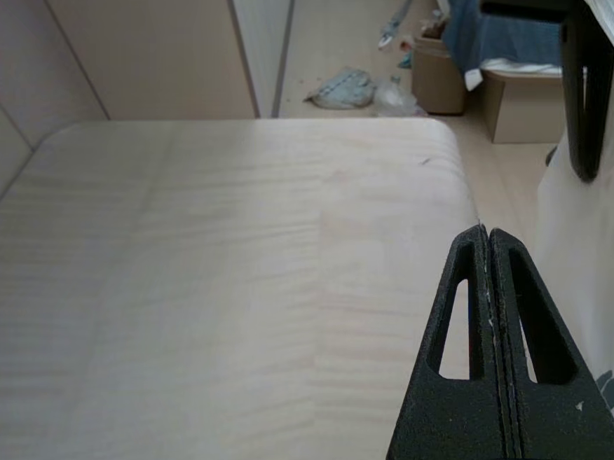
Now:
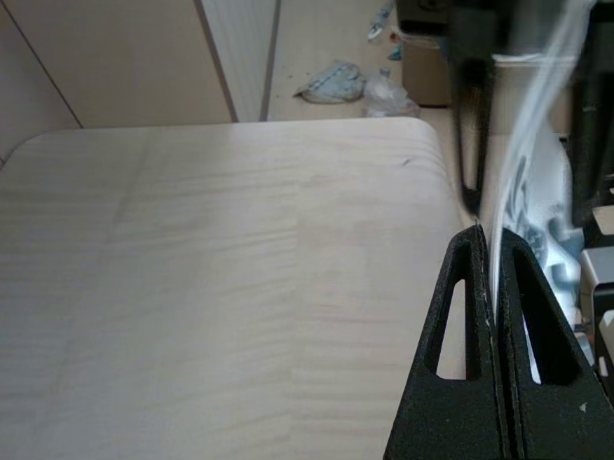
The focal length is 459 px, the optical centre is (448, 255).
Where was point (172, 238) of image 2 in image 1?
[197, 227]
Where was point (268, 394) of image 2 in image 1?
[291, 380]
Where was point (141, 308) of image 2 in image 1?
[166, 294]
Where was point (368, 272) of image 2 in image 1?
[389, 265]
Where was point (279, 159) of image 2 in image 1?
[301, 155]
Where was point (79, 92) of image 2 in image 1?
[109, 84]
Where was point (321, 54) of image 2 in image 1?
[332, 61]
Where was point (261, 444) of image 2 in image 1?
[284, 429]
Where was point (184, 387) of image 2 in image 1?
[209, 371]
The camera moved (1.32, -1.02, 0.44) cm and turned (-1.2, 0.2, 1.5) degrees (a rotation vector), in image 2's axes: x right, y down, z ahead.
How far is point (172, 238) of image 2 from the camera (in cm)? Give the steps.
In image 1: (197, 227)
Lens distortion: small
Without the rotation = (197, 227) rotated by (1.2, -0.2, -1.5) degrees = (194, 224)
Shift in x = 194 − 172 = 22 px
Pixels from centre = 194 − 448 = -254 px
Depth = (focal length × move right − pixels from centre × move ahead) / shift = (459 × 1.32 − (-254) × 0.44) / 22 = (605.88 − (-111.76)) / 22 = 717.64 / 22 = 32.6 cm
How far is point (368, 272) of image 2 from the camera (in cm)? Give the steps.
In image 1: (389, 265)
Lens distortion: small
Without the rotation = (389, 265) rotated by (1.2, -0.2, -1.5) degrees = (388, 257)
Shift in x = 388 − 368 = 20 px
Pixels from centre = 388 − 448 = -60 px
Depth = (focal length × move right − pixels from centre × move ahead) / shift = (459 × 1.32 − (-60) × 0.44) / 20 = (605.88 − (-26.4)) / 20 = 632.28 / 20 = 31.6 cm
